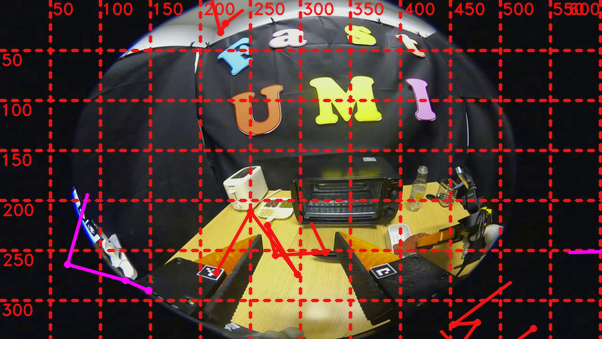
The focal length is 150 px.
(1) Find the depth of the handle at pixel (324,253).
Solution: Roughly 12.5 inches.
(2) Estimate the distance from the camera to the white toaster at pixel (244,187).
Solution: Roughly 22.8 inches.
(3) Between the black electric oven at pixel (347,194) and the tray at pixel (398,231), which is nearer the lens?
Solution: The tray.
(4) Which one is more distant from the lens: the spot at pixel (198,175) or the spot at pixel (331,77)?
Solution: The spot at pixel (198,175).
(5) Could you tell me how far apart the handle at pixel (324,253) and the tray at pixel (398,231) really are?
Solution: Roughly 9.6 inches.
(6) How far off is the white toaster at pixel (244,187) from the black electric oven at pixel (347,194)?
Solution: Roughly 16.2 inches.
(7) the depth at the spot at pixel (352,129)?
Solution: Roughly 26.2 inches.
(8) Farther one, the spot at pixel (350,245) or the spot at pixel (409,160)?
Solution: The spot at pixel (409,160).
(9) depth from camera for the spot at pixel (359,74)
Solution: Roughly 22.3 inches.
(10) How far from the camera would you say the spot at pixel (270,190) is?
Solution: Roughly 32.6 inches.
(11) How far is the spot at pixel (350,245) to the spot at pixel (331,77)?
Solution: Roughly 31.3 inches.
